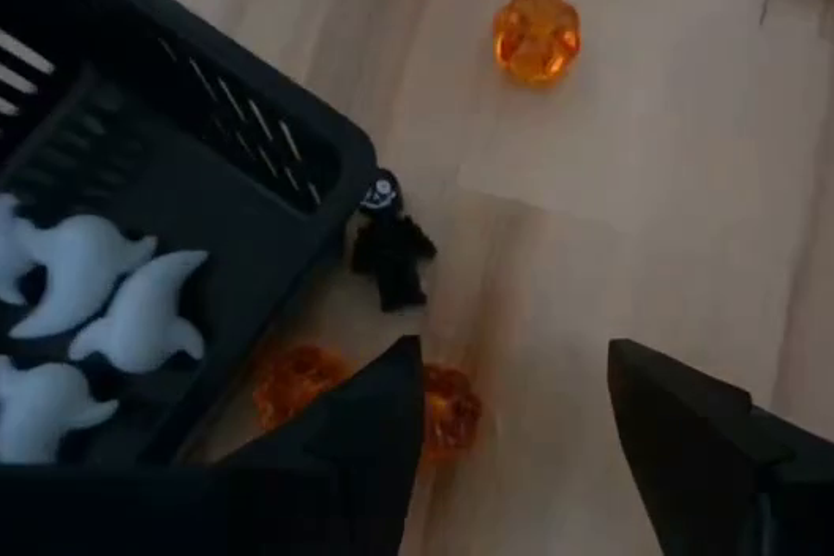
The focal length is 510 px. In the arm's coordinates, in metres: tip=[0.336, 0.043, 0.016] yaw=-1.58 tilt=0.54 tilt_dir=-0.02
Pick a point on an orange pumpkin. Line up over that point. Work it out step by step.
Orange pumpkin: at (536, 37)
Where the gripper would land: (523, 367)
Gap right in the picture: about 0.005 m
Gap up in the picture: about 0.086 m
Picture right, in the arm's axes = (cos(yaw), sin(yaw)) = (cos(-1.58), sin(-1.58)) = (-0.009, -1.000)
Picture up, in the arm's axes = (-sin(yaw), cos(yaw)) = (1.000, -0.009)
Move = gap right * picture right + gap up * picture up = 0.005 * (-0.009, -1.000) + 0.086 * (1.000, -0.009) = (0.086, -0.006) m
Goal = tip + move = (0.336, 0.043) + (0.086, -0.006) = (0.422, 0.037) m
Distance to move = sqrt(0.086^2 + (-0.006)^2) = 0.086 m
Lined up already (within 0.02 m)? 0.086 >= 0.02, so no
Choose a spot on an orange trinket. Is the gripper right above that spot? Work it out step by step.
Orange trinket: at (450, 405)
Where the gripper would land: (523, 367)
Gap right in the picture: about -0.018 m
Gap up in the picture: about -0.009 m
Picture right, in the arm's axes = (cos(yaw), sin(yaw)) = (cos(-1.58), sin(-1.58)) = (-0.009, -1.000)
Picture up, in the arm's axes = (-sin(yaw), cos(yaw)) = (1.000, -0.009)
Move = gap right * picture right + gap up * picture up = -0.018 * (-0.009, -1.000) + (-0.009) * (1.000, -0.009) = (-0.009, 0.018) m
Goal = tip + move = (0.336, 0.043) + (-0.009, 0.018) = (0.327, 0.061) m
Distance to move = sqrt((-0.009)^2 + 0.018^2) = 0.02012 m
Lined up (within 0.02 m)? 0.02012 >= 0.02, so no
